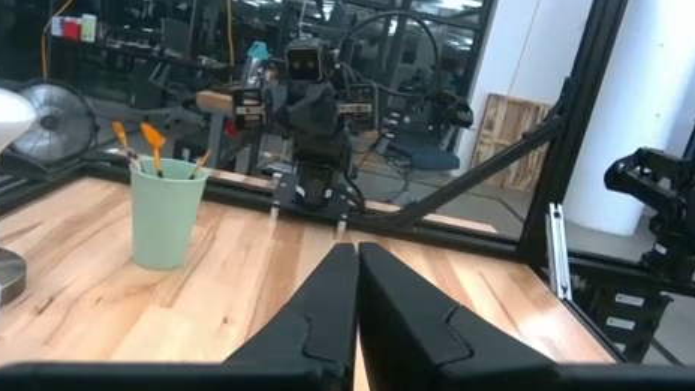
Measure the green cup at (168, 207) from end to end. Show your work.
Real size ~ 12.2 cm
Edge pixels: (168, 159), (168, 268)
Size in the image = 268 - 159 = 109 px
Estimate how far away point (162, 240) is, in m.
0.514
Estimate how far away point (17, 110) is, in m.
0.389
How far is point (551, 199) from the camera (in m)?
0.743
